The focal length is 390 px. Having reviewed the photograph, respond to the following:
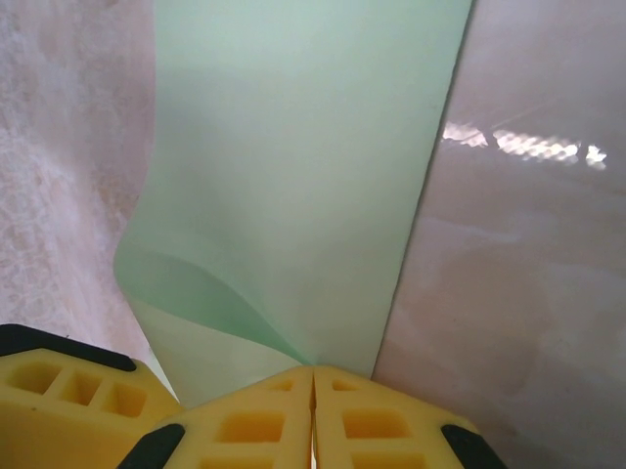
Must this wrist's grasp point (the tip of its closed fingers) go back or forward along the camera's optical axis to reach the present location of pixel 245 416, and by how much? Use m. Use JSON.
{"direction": "back", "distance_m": 0.023}

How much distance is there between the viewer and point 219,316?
4.73 inches

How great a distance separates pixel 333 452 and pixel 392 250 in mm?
37

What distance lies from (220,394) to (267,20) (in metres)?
0.112

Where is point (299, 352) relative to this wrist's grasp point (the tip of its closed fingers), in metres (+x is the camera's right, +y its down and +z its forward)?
(-0.004, -0.006, 0.006)

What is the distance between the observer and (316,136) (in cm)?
8.1

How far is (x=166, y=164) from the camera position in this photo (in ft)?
0.406

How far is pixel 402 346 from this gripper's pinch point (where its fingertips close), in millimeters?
27

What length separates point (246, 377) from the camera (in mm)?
118

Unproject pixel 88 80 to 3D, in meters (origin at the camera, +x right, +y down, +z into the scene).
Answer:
(-0.088, -0.062, 0.149)

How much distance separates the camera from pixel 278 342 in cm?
10.3

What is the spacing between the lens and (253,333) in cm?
11.0

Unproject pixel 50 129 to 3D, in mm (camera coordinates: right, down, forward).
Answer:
(-131, -55, 190)

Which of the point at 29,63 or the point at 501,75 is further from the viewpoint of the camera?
the point at 29,63

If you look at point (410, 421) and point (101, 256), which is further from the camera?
point (101, 256)

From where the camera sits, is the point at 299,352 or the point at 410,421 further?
the point at 299,352

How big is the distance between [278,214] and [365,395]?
0.045 metres

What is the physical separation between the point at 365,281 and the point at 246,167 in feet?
0.139

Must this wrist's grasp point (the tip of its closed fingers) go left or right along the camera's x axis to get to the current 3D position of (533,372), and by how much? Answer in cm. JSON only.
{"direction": "right", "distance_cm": 3.5}

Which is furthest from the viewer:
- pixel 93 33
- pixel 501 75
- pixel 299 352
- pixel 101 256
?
pixel 101 256

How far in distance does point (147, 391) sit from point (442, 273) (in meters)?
0.088

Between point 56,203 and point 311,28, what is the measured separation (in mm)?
195

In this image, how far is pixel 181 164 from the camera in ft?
0.387

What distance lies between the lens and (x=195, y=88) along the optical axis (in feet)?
0.346

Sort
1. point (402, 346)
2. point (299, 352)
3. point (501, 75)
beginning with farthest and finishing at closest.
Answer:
point (299, 352), point (402, 346), point (501, 75)

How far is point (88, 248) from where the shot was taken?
0.619ft

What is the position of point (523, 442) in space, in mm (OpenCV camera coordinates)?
(36, 35, 65)
